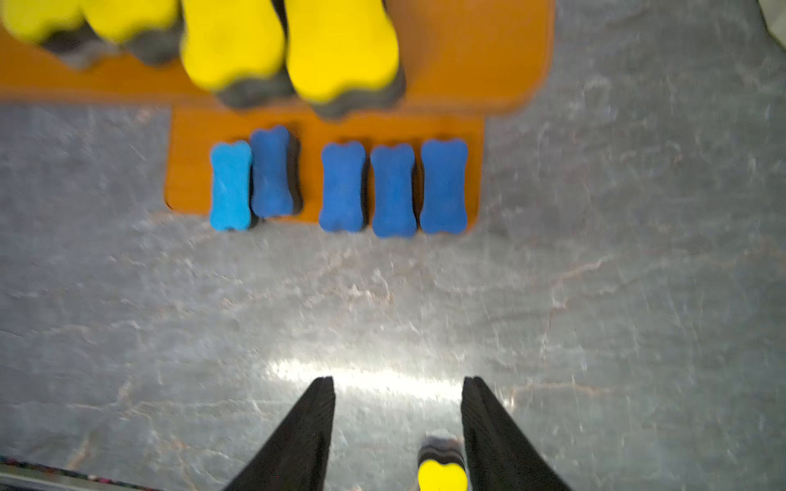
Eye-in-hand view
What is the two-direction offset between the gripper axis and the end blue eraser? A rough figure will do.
right: 4 cm and up: 3 cm

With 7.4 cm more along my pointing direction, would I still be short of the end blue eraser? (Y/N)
Y

